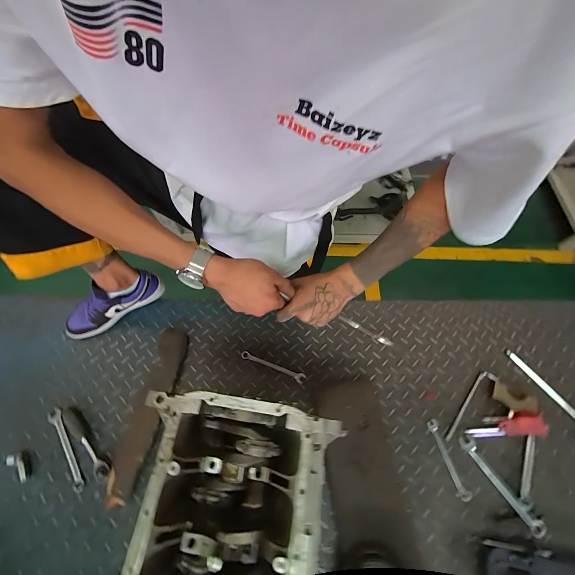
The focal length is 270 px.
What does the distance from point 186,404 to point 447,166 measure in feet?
1.66

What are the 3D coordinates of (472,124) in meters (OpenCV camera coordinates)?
(0.141, -0.125, 0.205)

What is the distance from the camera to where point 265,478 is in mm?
423

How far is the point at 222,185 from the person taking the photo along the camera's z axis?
0.31 metres

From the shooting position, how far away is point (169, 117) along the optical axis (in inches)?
9.82

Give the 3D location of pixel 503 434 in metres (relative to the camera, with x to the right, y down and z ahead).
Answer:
(0.497, 0.338, 0.635)

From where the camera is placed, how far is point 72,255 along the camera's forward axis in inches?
20.71

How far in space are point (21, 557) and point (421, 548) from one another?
80.4 centimetres

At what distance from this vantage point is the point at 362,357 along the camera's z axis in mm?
714

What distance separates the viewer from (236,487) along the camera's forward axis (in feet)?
1.37

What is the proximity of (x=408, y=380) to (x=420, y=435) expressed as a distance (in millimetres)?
123

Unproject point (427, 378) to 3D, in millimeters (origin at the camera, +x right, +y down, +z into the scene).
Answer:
(359, 232, 699)

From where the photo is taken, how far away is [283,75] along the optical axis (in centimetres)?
18.6

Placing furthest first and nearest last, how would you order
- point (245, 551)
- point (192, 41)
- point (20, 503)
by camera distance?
point (20, 503) > point (245, 551) > point (192, 41)

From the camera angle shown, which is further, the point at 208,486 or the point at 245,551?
the point at 208,486

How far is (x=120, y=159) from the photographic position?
446mm

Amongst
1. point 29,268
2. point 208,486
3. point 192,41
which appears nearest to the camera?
point 192,41

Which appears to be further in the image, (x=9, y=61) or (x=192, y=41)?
(x=9, y=61)

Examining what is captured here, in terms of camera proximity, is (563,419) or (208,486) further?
(563,419)

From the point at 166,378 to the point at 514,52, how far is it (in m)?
0.76

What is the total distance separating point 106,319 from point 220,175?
0.61 metres

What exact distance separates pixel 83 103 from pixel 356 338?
729 millimetres

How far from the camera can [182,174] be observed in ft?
1.03
